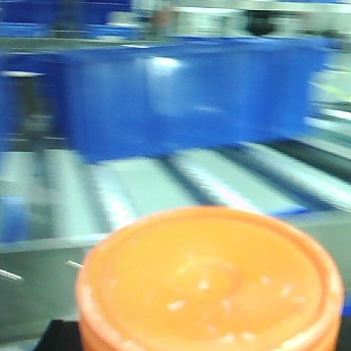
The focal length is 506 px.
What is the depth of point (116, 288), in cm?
8.6
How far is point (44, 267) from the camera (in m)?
0.447
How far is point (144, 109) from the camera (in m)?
0.830
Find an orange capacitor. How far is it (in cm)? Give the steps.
Location: (210, 334)
Edges: (82, 340), (337, 340)
Span in pixels = 337 - 82 = 255 px
Real span ≈ 4.1 cm
Distance = focal length × real span / span in pixels = 506 × 4.1 / 255 = 8.1 cm
